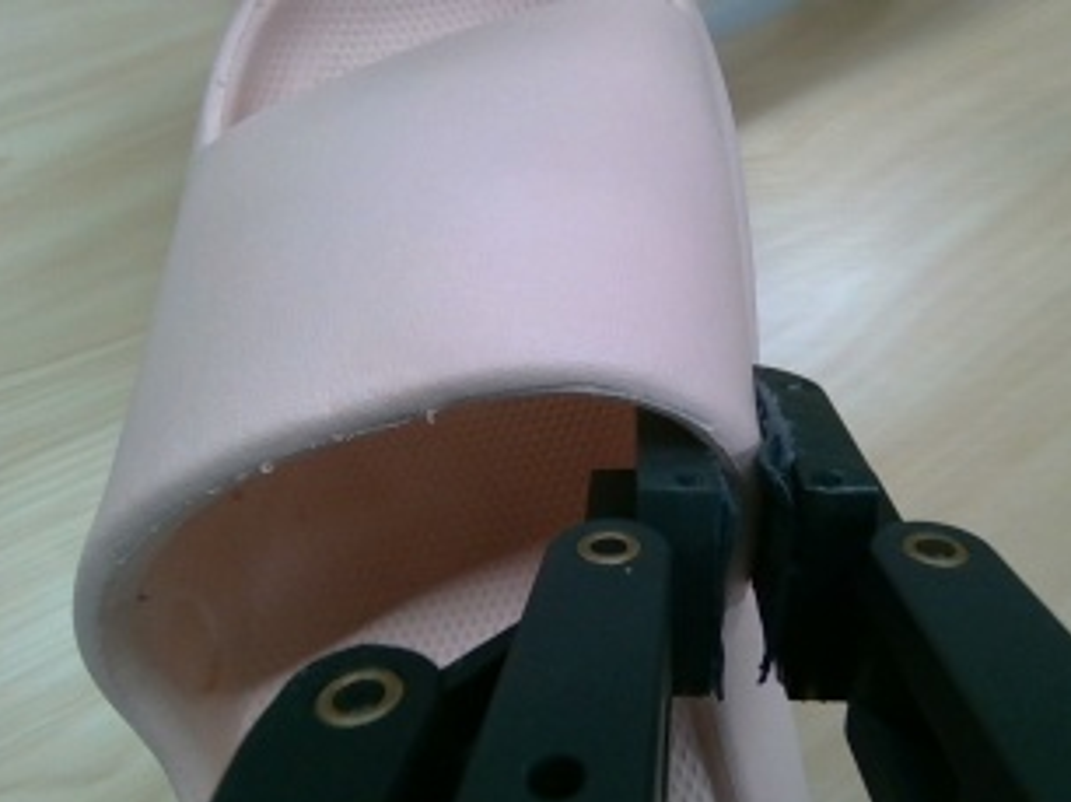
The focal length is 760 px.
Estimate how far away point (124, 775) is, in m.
0.17
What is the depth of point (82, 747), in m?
0.17
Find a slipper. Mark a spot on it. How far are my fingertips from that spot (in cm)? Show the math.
Where the fingertips would meet: at (715, 434), depth ≈ 11.2 cm
Slipper: at (460, 278), depth ≈ 7.9 cm
Ahead = object depth − fingertip depth = 7.9 − 11.2 = -3.3 cm
Right of the fingertips ≈ -2.9 cm
Down from the fingertips ≈ -1.7 cm
Total distance = √(ahead² + right² + down²) = √((-3.3)² + (-2.9)² + (-1.7)²) = 4.7 cm
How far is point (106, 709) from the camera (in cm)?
17.2
